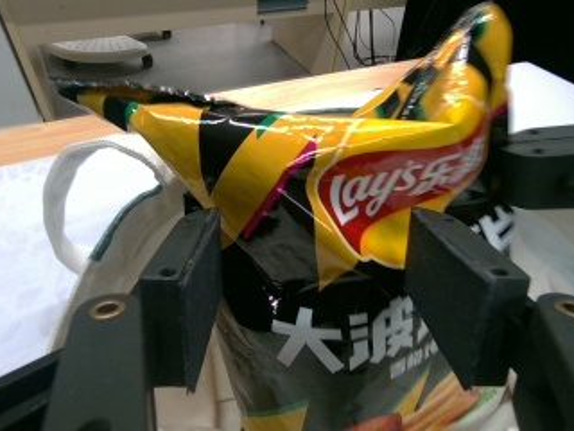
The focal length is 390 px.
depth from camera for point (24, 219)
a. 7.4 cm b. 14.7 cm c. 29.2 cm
c.
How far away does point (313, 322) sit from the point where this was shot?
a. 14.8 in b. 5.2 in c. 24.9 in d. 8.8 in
b.
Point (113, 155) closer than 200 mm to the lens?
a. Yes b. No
b.
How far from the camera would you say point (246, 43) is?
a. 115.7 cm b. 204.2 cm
b.
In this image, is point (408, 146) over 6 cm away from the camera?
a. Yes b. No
a.
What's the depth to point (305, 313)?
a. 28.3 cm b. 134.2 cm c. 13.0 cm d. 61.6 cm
c.
